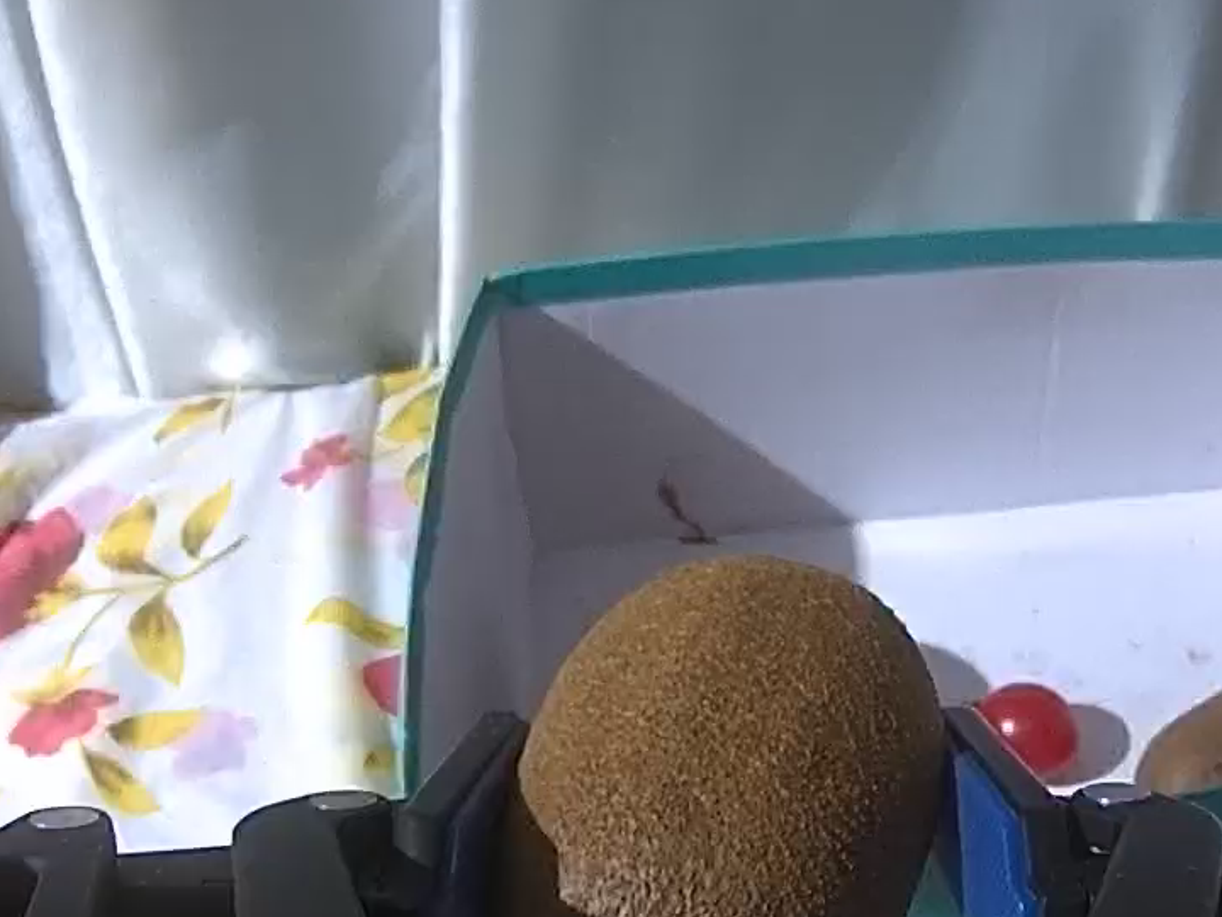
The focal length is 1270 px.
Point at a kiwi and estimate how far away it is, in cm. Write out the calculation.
Location: (730, 770)
Endpoints: (525, 749), (916, 879)
Span in pixels = √((916 − 525)² + (879 − 749)²) = 412 px
True span ≈ 4.1 cm
Distance from the camera = focal length × true span ÷ span in pixels = 1270 × 4.1 ÷ 412 = 12.6 cm
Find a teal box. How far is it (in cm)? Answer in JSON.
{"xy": [1126, 464], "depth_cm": 42.8}
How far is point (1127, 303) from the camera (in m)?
0.391
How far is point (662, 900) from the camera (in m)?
0.108
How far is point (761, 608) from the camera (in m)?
0.132
